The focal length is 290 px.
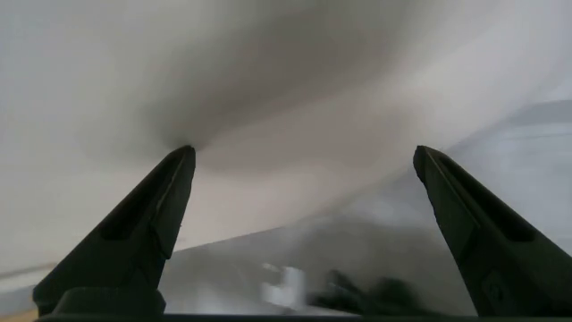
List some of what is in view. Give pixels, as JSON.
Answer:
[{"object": "cabinet door", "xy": [267, 89]}]

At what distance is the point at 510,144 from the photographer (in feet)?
1.872

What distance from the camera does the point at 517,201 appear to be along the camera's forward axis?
1.865 ft

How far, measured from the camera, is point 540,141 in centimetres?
54.9

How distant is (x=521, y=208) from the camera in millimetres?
564

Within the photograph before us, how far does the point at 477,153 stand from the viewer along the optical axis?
0.602m

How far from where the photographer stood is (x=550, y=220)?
0.540 meters

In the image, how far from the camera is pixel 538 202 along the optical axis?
0.550 m

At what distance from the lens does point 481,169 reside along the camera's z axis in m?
0.597
